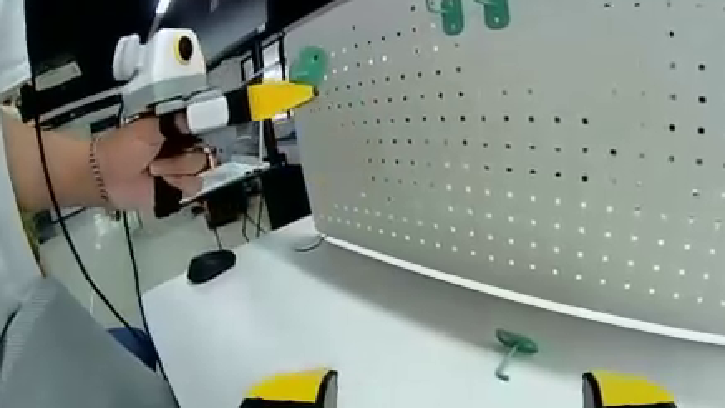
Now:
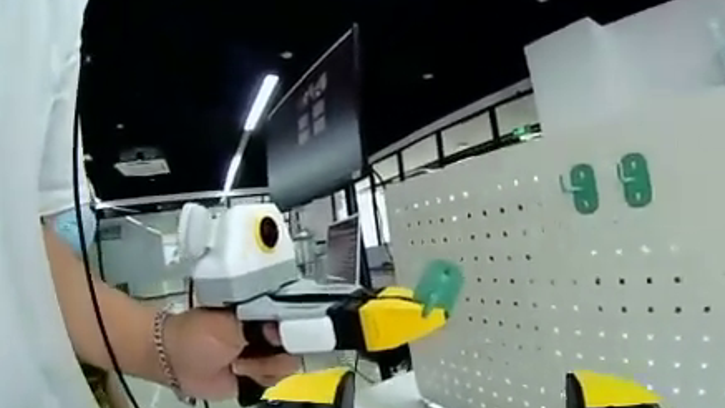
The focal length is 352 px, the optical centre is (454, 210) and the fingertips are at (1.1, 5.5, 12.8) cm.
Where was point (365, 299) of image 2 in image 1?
[252, 87]
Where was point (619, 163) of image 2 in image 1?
out of view
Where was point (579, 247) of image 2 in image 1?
[447, 65]
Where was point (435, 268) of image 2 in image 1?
[306, 55]
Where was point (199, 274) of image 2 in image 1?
[129, 89]
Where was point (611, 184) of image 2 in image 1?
[474, 10]
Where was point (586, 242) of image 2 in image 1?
[452, 60]
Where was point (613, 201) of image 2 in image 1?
[475, 24]
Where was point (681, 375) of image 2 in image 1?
[559, 211]
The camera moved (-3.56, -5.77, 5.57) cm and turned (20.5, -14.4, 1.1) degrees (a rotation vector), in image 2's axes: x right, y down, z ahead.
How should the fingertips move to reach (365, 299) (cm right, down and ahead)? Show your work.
Same point in image 1: (252, 87)
Lens distortion: too large to triangulate
Depth by eye ≈ 21.0 cm
Right of the camera ≈ -5.5 cm
Down from the camera ≈ 5.6 cm
From the fingertips = (right, down, depth) - fingertips = (-5.5, 5.6, 21.0) - (1.1, 5.5, 12.8) = (-6.6, 0.1, 8.2) cm
Between the fingers? no
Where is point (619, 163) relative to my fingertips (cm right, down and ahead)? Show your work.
Same point in image 1: out of view, so can't triangulate
Depth by eye ≈ 27.2 cm
Right of the camera ≈ 14.0 cm
Down from the camera ≈ -4.0 cm
From the fingertips = (right, down, depth) - fingertips = (14.0, -4.0, 27.2) - (1.1, 5.5, 12.8) = (12.9, -9.5, 14.4) cm
Between the fingers? no
